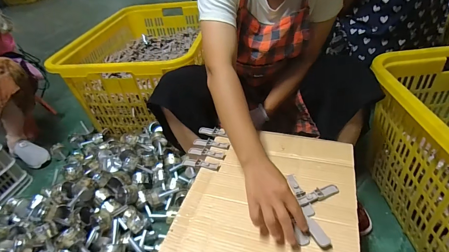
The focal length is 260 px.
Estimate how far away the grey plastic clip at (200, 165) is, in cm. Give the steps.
Opposite edges: (182, 161), (219, 167)
Real size ≈ 9.1 cm
Size in pixels = √((219 - 182)² + (167 - 161)²) = 37 px
Depth = focal length × real size / size in pixels = 260 × 9.1 / 37 = 63.9 cm
